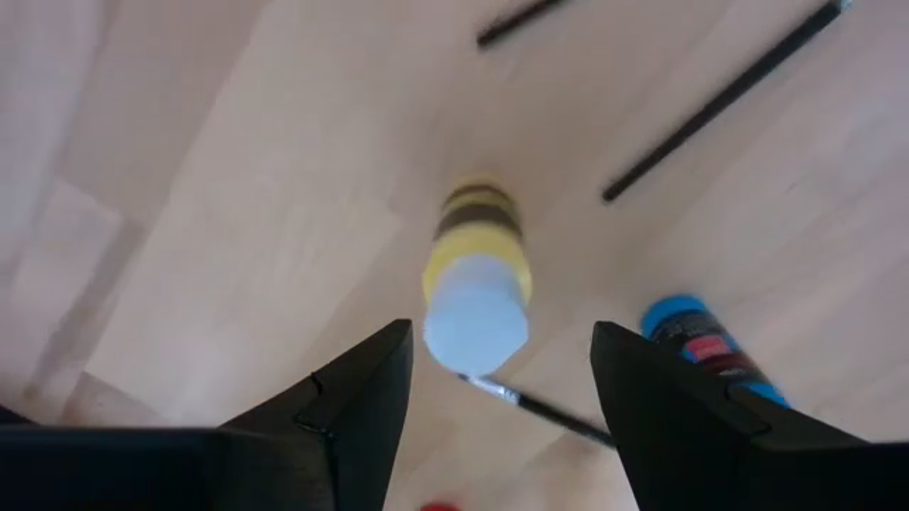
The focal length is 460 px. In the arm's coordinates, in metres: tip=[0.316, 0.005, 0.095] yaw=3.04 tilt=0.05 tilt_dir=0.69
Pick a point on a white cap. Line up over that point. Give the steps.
White cap: at (476, 290)
Spot straight below the gripper: (500, 329)
Error right in the image ~ -0.006 m
Error up in the image ~ 0.010 m
Image right, in the arm's axes = (cos(yaw), sin(yaw)) = (cos(3.04), sin(3.04)) = (-0.995, 0.101)
Image up, in the arm's axes = (-sin(yaw), cos(yaw)) = (-0.101, -0.995)
Move = error right * image right + error up * image up = -0.006 * (-0.995, 0.101) + 0.010 * (-0.101, -0.995) = (0.005, -0.011) m
Target = tip + move = (0.316, 0.005) + (0.005, -0.011) = (0.321, -0.006) m
Length of the move = sqrt(0.005**2 + (-0.011)**2) = 0.012 m
Lined up already (within 0.02 m)? 0.012 < 0.02, so yes
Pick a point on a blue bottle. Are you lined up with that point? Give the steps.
Blue bottle: at (703, 345)
Spot straight below the gripper: (500, 329)
Error right in the image ~ 0.085 m
Error up in the image ~ -0.042 m
Image right, in the arm's axes = (cos(yaw), sin(yaw)) = (cos(3.04), sin(3.04)) = (-0.995, 0.101)
Image up, in the arm's axes = (-sin(yaw), cos(yaw)) = (-0.101, -0.995)
Move = error right * image right + error up * image up = 0.085 * (-0.995, 0.101) + (-0.042) * (-0.101, -0.995) = (-0.080, 0.050) m
Target = tip + move = (0.316, 0.005) + (-0.080, 0.050) = (0.236, 0.055) m
Length of the move = sqrt((-0.080)**2 + 0.050**2) = 0.094 m
Lined up (within 0.02 m)? 0.094 >= 0.02, so no
